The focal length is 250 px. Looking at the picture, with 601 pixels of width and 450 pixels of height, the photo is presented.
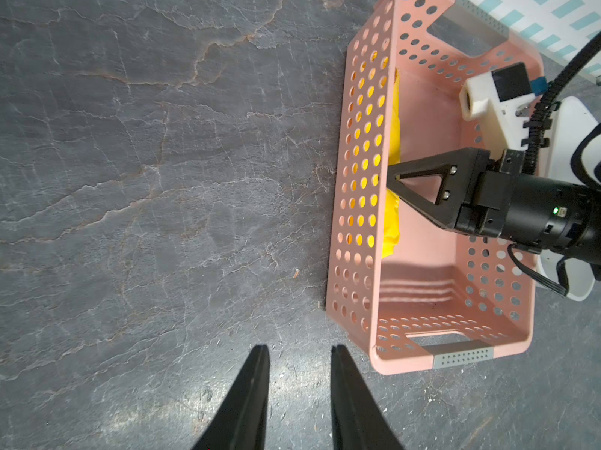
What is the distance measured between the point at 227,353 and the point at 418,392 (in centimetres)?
24.3

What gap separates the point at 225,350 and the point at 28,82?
9.18 inches

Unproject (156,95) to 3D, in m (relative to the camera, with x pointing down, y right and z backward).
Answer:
(-0.097, -0.115, -0.197)

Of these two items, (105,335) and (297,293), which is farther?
(297,293)

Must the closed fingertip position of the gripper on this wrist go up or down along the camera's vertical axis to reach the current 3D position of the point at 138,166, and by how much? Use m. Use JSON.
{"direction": "up", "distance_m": 0.091}

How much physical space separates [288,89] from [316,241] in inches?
5.58

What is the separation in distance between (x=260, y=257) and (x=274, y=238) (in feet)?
0.069

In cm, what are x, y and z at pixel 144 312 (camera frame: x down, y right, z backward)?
(6.4, -12.1, -19.6)

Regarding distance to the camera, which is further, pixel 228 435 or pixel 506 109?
pixel 506 109

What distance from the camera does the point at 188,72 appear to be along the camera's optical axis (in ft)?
0.675

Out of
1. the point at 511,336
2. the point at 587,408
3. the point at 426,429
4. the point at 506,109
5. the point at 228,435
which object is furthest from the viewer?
the point at 587,408

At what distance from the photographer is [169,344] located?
0.204 m

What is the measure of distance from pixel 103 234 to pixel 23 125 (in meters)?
0.082

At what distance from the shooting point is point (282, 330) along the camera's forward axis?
0.793 feet

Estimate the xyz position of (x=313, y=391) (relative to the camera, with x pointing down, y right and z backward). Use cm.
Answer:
(15.5, 1.2, -25.5)

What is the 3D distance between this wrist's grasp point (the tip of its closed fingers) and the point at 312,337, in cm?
16.9

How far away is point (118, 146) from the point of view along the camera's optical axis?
0.188 m

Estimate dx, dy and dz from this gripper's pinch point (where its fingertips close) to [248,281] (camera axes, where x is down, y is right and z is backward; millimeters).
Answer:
(-1, -45, -132)

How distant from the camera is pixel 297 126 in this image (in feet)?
0.804

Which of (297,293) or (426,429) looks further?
(426,429)

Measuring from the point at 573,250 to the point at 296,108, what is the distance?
260 millimetres

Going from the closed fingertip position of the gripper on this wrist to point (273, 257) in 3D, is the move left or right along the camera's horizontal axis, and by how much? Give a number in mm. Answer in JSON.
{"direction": "left", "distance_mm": 24}

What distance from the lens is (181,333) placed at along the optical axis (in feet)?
0.680

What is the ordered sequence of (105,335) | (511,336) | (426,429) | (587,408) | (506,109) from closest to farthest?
(105,335), (506,109), (511,336), (426,429), (587,408)

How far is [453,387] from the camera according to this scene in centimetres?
34.0

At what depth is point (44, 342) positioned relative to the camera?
0.173 meters

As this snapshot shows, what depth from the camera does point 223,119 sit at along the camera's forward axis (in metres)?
0.217
